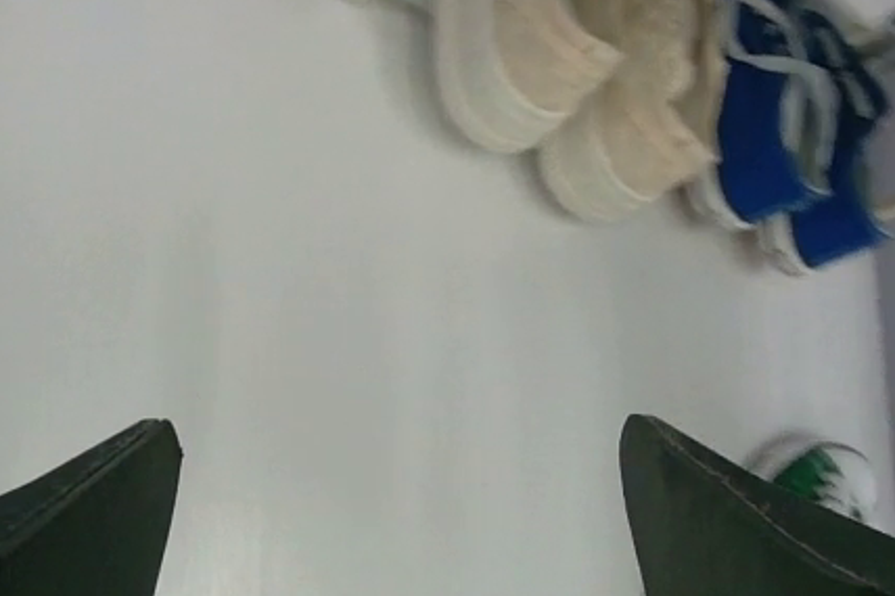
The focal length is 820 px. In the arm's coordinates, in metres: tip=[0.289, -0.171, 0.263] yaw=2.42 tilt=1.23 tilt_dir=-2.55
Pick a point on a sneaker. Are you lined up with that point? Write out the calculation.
Sneaker: at (517, 59)
Where the gripper would land if lowered vertically: (71, 511)
Gap right in the image ≈ 0.173 m
Gap up in the image ≈ 0.228 m
Image right, in the arm's axes = (cos(yaw), sin(yaw)) = (cos(2.42), sin(2.42)) = (-0.751, 0.661)
Image up, in the arm's axes = (-sin(yaw), cos(yaw)) = (-0.661, -0.751)
Move = gap right × image right + gap up × image up = 0.173 × (-0.751, 0.661) + 0.228 × (-0.661, -0.751) = (-0.281, -0.057) m
Target = tip + move = (0.289, -0.171) + (-0.281, -0.057) = (0.008, -0.228) m
Distance to move = √((-0.281)² + (-0.057)²) = 0.287 m
Lined up (within 0.02 m)? 0.287 ≥ 0.02, so no
